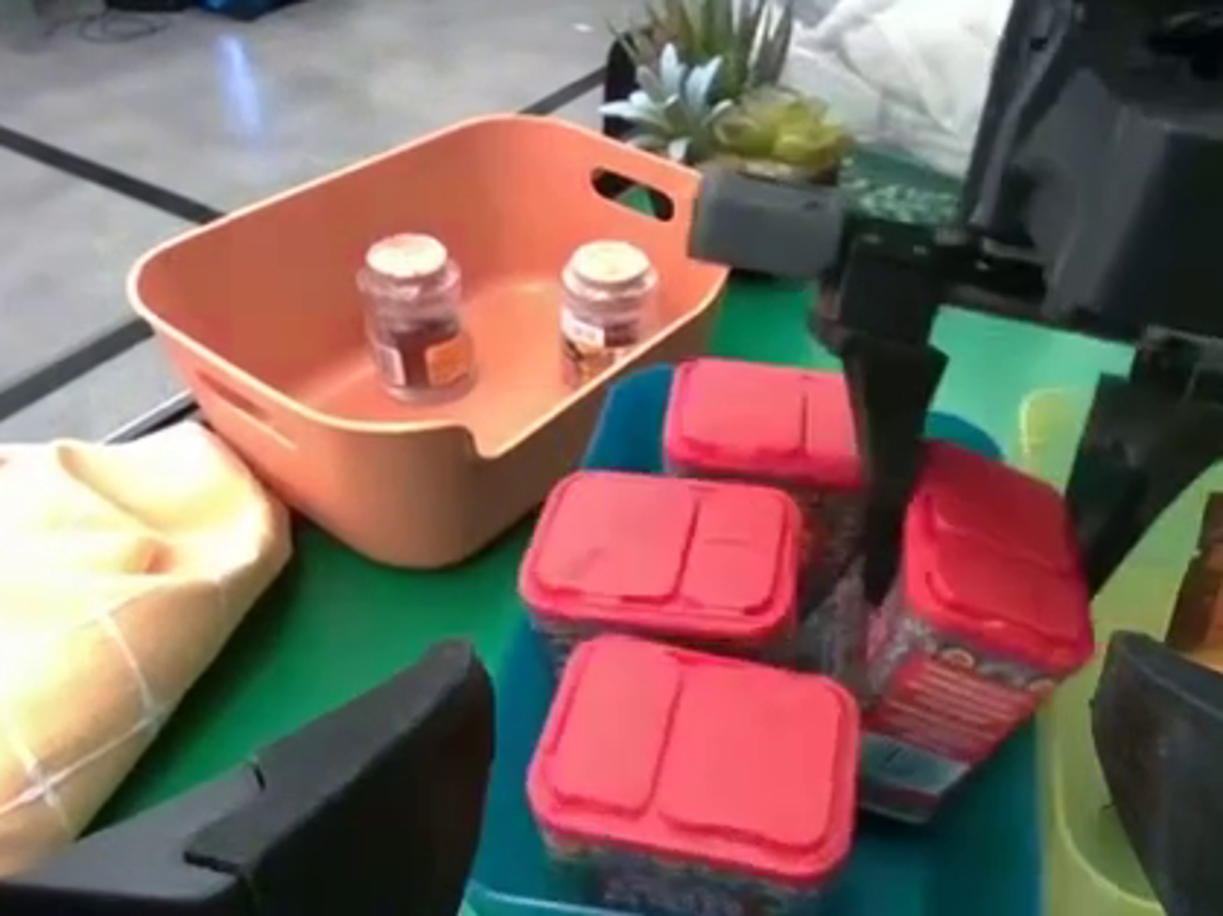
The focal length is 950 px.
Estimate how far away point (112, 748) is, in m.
0.257
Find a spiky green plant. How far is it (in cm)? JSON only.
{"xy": [728, 36], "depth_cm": 45.6}
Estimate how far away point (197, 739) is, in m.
0.286
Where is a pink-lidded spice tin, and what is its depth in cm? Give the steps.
Pixel: (693, 762)
Edges: (535, 755), (853, 819)
Apparent size = √((853 − 535)² + (819 − 755)²) = 324 px
Real size ≈ 6.6 cm
Distance = focal length × real size ÷ apparent size = 950 × 6.6 ÷ 324 = 19.4 cm
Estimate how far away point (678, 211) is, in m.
0.407
